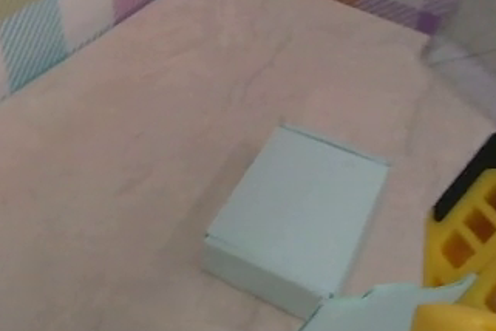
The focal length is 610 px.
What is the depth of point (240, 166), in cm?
57.5
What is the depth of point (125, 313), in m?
0.460
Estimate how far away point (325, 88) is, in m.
0.659
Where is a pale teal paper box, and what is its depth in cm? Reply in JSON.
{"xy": [285, 237], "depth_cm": 46.2}
